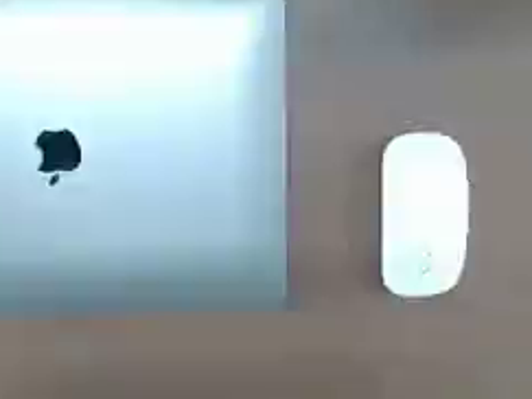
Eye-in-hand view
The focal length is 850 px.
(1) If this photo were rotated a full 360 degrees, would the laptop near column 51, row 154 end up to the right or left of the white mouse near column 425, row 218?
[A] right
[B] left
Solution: [B]
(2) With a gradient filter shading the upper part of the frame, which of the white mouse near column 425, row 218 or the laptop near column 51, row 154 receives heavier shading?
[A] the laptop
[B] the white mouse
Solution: [A]
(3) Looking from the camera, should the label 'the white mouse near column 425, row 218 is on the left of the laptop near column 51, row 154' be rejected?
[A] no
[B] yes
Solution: [B]
